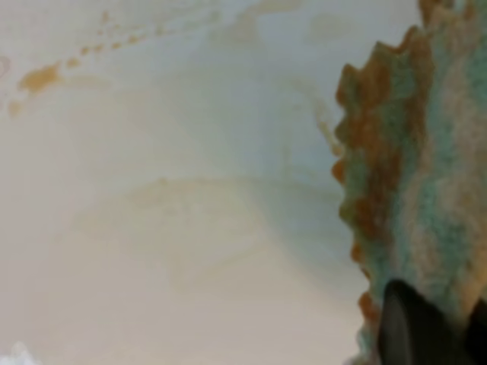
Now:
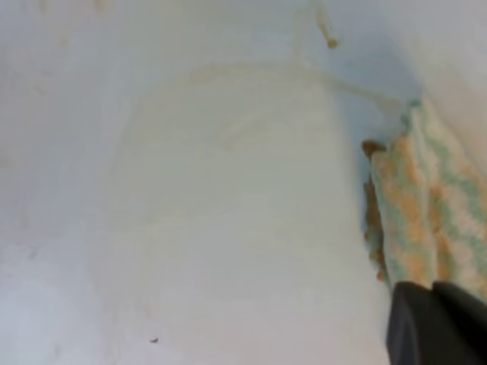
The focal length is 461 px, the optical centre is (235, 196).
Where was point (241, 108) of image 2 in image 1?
[216, 212]
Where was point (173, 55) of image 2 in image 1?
[111, 138]
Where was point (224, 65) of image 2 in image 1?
[186, 149]
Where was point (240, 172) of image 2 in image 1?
[222, 316]
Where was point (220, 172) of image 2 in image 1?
[190, 315]
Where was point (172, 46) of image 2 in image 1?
[109, 124]
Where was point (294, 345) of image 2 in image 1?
out of view
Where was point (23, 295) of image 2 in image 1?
out of view
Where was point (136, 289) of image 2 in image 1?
out of view
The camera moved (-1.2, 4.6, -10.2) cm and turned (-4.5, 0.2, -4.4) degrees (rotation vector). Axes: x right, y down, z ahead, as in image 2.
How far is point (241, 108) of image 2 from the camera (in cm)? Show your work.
In image 1: (216, 212)
Lens distortion: small
With the camera's turn undone = (216, 212) rotated by (4.5, -0.2, 4.4) degrees = (215, 174)
Disparity in y = 174 - 108 = 66 px
Pixels from centre = 174 - 196 = -22 px
Depth = (focal length * move down - pixels from centre * move ahead) / disparity = (461 * 4.6 - (-22) * (-10.2)) / 66 = (2120.6 - 224.4) / 66 = 1896.2 / 66 = 28.7 cm
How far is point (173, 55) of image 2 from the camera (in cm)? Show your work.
In image 1: (111, 138)
Lens distortion: small
With the camera's turn undone = (111, 138) rotated by (4.5, -0.2, 4.4) degrees = (114, 91)
Disparity in x = 114 - 173 = -59 px
Pixels from centre = 114 - 235 = -121 px
Depth = (focal length * move right - pixels from centre * move ahead) / disparity = (461 * (-1.2) - (-121) * (-10.2)) / (-59) = (-553.2 - 1234.2) / (-59) = -1787.4 / (-59) = 30.3 cm
